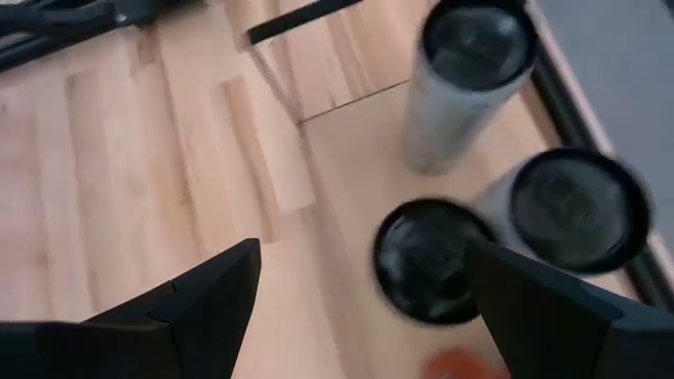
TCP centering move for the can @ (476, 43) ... 5.5 cm to the right, 6.5 cm up
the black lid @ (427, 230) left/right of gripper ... right
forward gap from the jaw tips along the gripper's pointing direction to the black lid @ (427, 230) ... 3.3 cm
